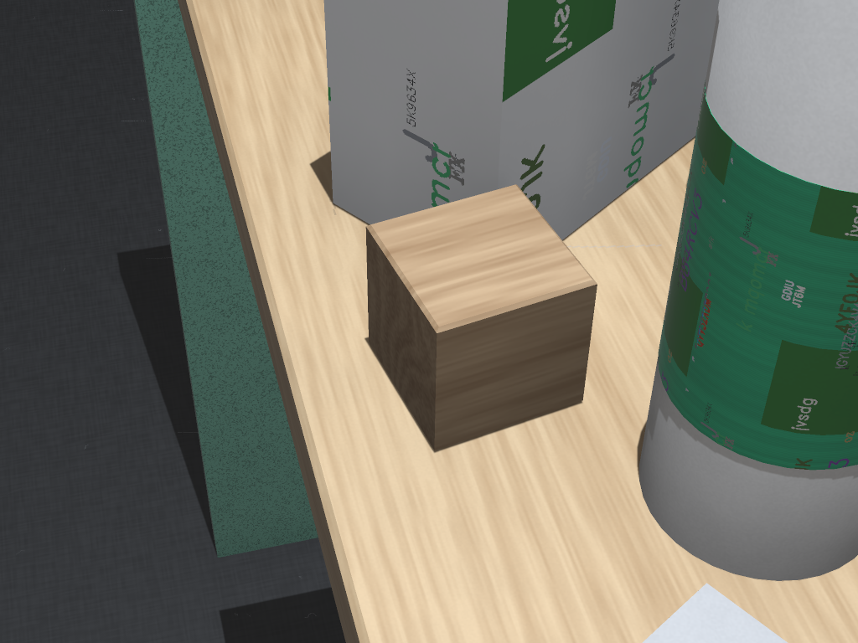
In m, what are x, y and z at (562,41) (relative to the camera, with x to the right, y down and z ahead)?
(0.035, -0.073, 0.367)

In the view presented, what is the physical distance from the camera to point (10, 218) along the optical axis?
145.3cm

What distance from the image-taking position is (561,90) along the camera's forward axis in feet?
1.242

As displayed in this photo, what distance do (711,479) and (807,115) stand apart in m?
0.100

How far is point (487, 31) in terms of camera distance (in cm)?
34.8

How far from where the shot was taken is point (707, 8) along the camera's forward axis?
424mm

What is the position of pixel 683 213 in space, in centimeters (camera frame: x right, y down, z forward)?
(5.4, -2.3, 30.0)

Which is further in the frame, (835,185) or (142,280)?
(142,280)

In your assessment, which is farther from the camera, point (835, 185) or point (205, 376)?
point (205, 376)

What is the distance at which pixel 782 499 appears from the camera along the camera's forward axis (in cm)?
31.3

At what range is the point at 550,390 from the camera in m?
0.365

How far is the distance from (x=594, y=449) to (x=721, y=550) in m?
0.046

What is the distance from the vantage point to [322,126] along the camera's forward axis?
0.464 m

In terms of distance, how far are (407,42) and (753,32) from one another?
0.138 m

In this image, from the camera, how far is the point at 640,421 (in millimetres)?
370

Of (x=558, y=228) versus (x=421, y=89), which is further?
(x=558, y=228)

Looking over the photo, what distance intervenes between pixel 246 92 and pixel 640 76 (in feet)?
0.461

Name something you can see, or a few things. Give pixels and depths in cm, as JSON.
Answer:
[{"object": "cube", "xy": [478, 314], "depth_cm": 33.5}]
